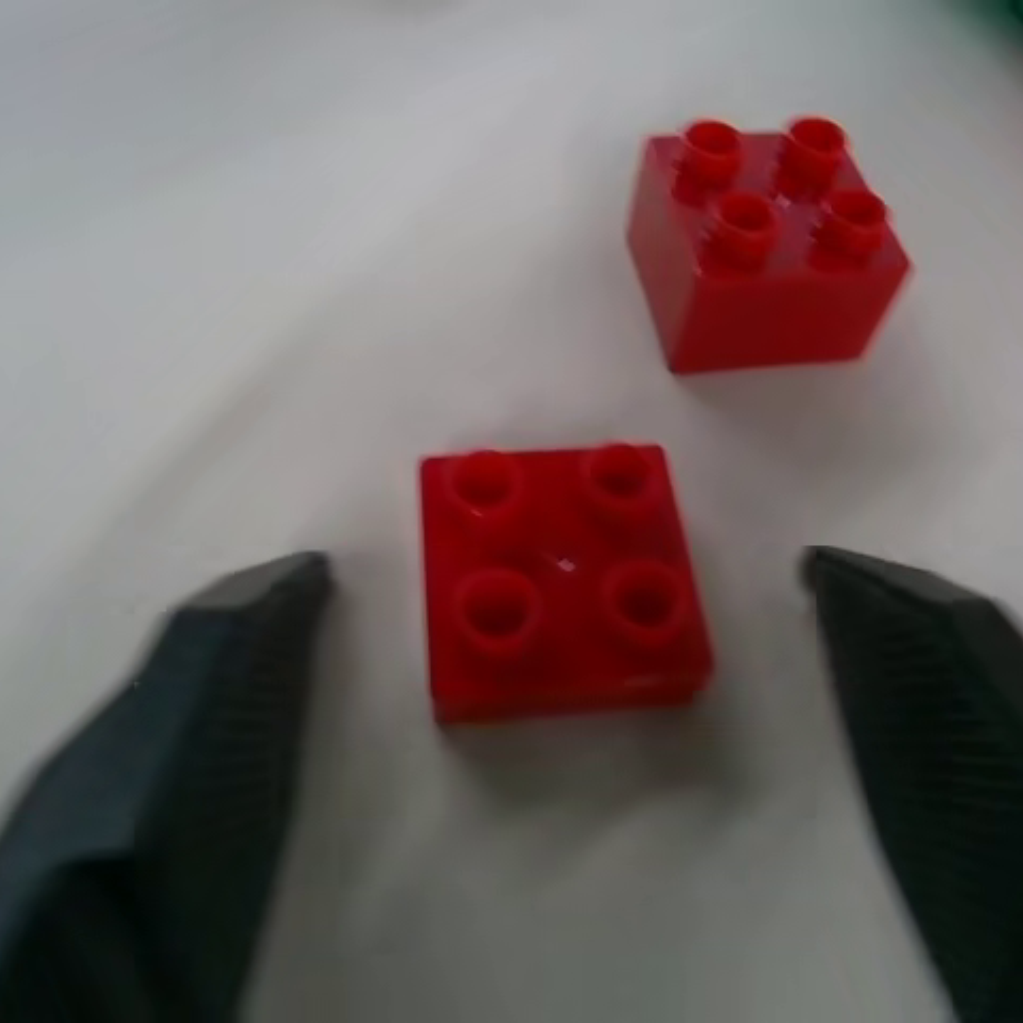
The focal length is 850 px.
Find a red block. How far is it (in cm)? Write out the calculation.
Location: (559, 580)
Edge pixels: (424, 590), (692, 573)
Apparent span = √((692 - 424)² + (590 - 573)²) = 269 px
Actual span ≈ 2.9 cm
Depth = focal length × actual span / apparent span = 850 × 2.9 / 269 = 9.2 cm
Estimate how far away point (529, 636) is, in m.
0.085
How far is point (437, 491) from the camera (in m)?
0.099
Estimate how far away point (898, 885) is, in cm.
7.7
